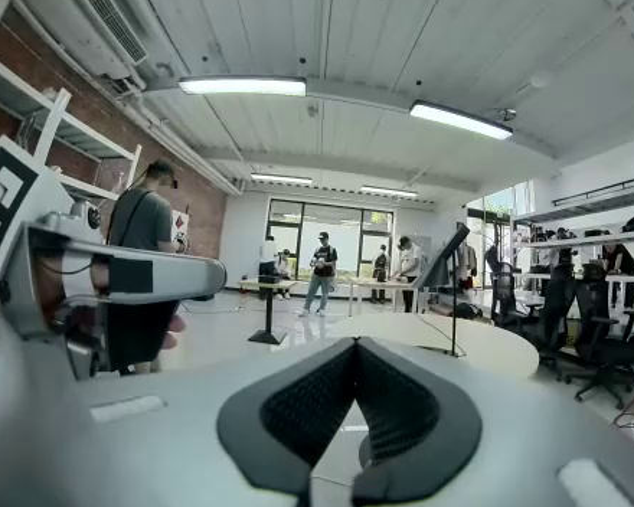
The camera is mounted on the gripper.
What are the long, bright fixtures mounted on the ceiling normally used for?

Lighting the room

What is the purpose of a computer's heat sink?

A heat sink draws heat away from components such as the processor to prevent overheating.

Taking 500 cm as the threshold, is the spot at (405, 147) beyond it from the camera? True or false?

False.

Not the pixel distance, the real one: how far is the lamp seen at (448, 252) from the spot at (470, 270)? Use centimetres. No need to be exact.

Approx. 448 cm.

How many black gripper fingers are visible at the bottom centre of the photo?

Two fingers

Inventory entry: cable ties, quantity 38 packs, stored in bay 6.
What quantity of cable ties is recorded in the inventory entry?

The recorded quantity of cable ties is 38 packs.

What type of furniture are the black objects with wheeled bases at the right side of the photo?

Office chairs

Does the spot at (445, 275) appear deeper in the image than the spot at (422, 200)? True or false?

False.

